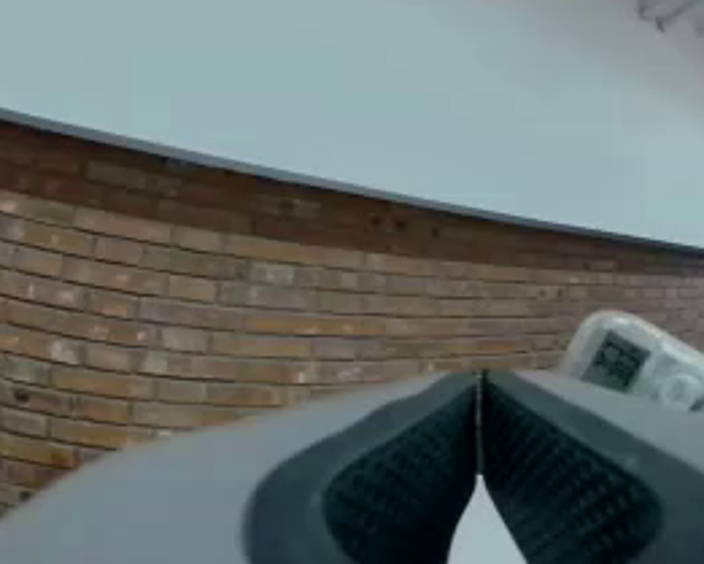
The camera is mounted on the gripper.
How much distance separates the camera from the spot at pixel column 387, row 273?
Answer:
112.7 cm
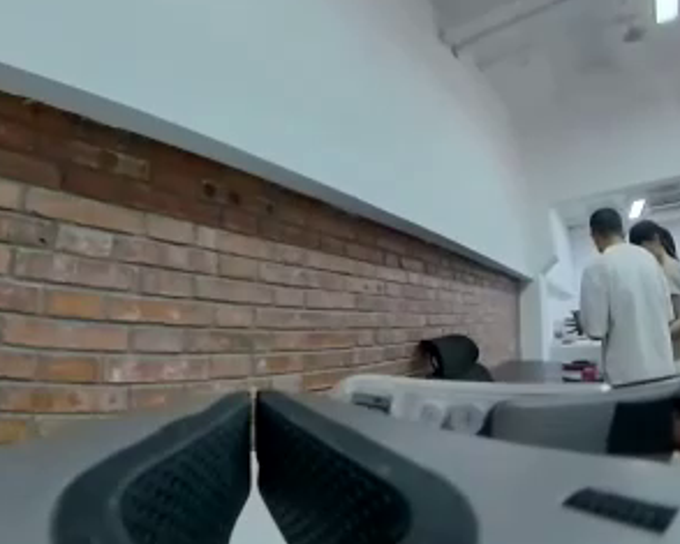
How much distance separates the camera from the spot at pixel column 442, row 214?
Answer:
145.0 cm
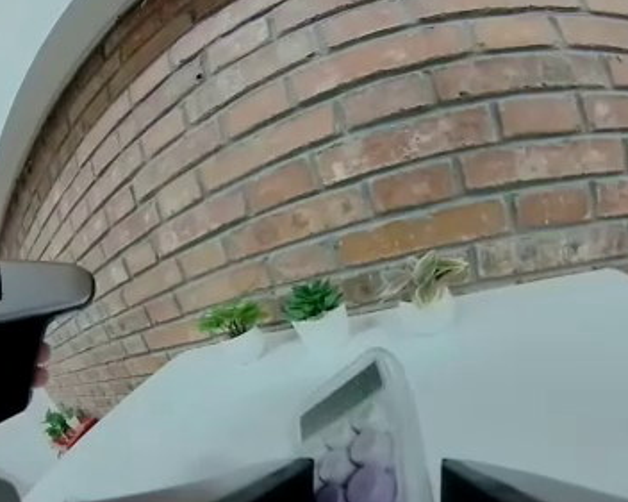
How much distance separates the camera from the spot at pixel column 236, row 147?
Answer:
41.3 cm
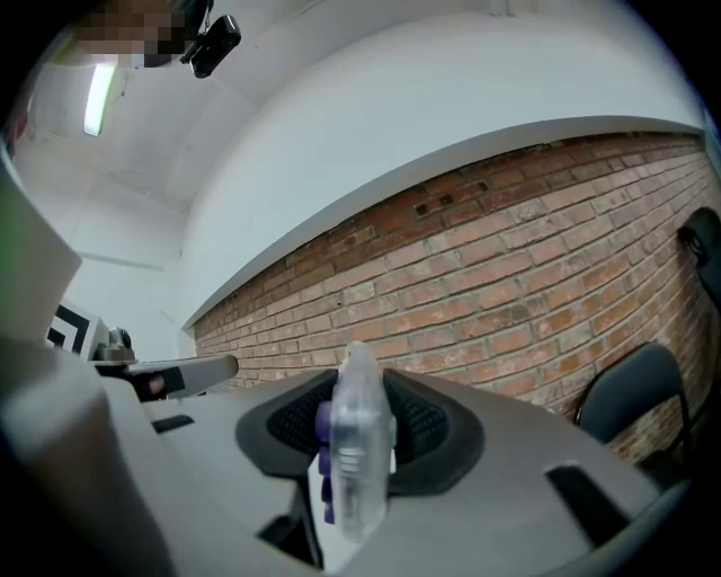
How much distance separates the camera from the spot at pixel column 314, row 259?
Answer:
60.2 cm
